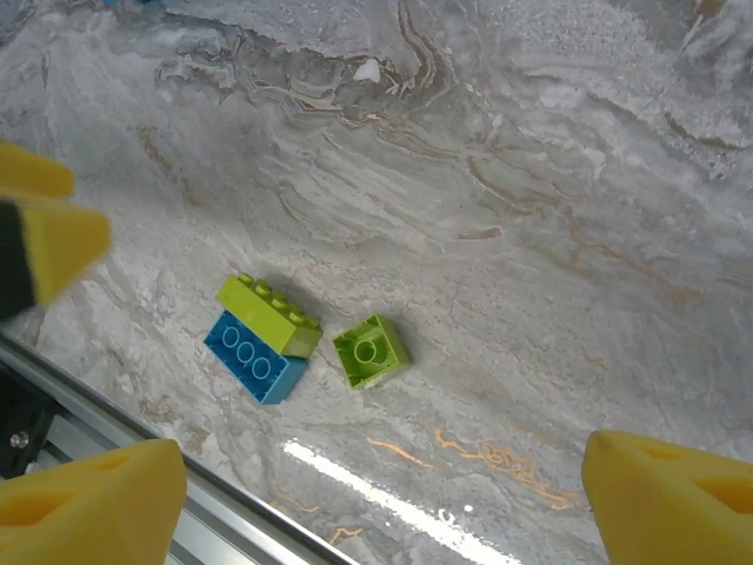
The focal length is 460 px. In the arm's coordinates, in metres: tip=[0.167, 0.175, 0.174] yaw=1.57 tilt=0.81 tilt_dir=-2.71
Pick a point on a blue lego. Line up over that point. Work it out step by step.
Blue lego: at (267, 373)
Spot straight below the gripper: (511, 429)
Gap right in the image: about -0.135 m
Gap up in the image: about 0.034 m
Image right, in the arm's axes = (cos(yaw), sin(yaw)) = (cos(1.57), sin(1.57)) = (0.001, 1.000)
Image up, in the arm's axes = (-sin(yaw), cos(yaw)) = (-1.000, 0.001)
Move = gap right * image right + gap up * image up = -0.135 * (0.001, 1.000) + 0.034 * (-1.000, 0.001) = (-0.034, -0.135) m
Goal = tip + move = (0.167, 0.175) + (-0.034, -0.135) = (0.133, 0.040) m
Distance to move = sqrt((-0.034)^2 + (-0.135)^2) = 0.139 m
Lined up before moving (within 0.02 m)? 0.139 >= 0.02, so no
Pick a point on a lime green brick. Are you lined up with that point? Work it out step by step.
Lime green brick: at (262, 308)
Spot straight below the gripper: (511, 429)
Gap right in the image: about -0.133 m
Gap up in the image: about 0.071 m
Image right, in the arm's axes = (cos(yaw), sin(yaw)) = (cos(1.57), sin(1.57)) = (0.001, 1.000)
Image up, in the arm's axes = (-sin(yaw), cos(yaw)) = (-1.000, 0.001)
Move = gap right * image right + gap up * image up = -0.133 * (0.001, 1.000) + 0.071 * (-1.000, 0.001) = (-0.071, -0.133) m
Goal = tip + move = (0.167, 0.175) + (-0.071, -0.133) = (0.096, 0.042) m
Distance to move = sqrt((-0.071)^2 + (-0.133)^2) = 0.151 m
Lined up (within 0.02 m)? 0.151 >= 0.02, so no
